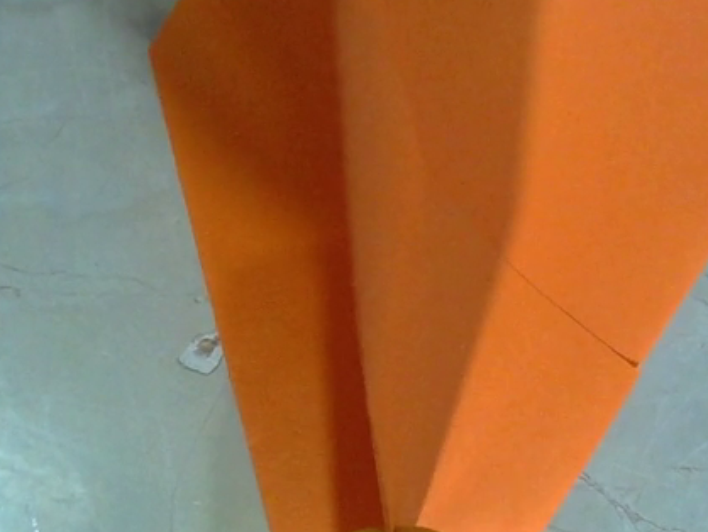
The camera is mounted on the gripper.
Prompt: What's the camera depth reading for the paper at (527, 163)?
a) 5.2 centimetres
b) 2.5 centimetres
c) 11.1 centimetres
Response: c

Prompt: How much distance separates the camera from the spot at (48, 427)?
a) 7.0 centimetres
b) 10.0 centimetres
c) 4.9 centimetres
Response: b

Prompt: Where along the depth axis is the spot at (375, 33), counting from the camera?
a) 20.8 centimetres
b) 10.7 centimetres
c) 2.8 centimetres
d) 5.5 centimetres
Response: b

